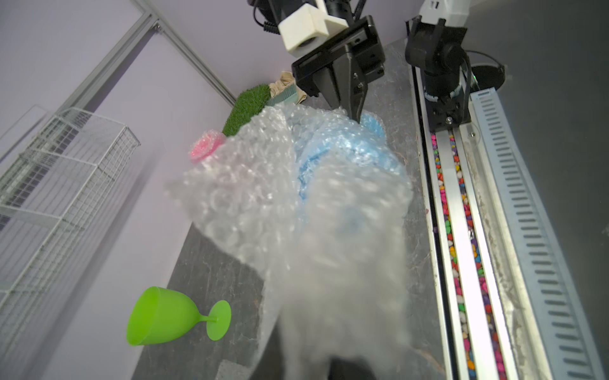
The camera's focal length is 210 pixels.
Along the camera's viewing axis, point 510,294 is 10.9 inches out.
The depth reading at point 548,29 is 16.2 inches.
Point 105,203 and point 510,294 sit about 34.4 inches from each other.
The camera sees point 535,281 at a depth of 10.7 inches.
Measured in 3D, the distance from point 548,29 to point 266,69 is 30.4 inches.
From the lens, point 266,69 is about 33.1 inches away.
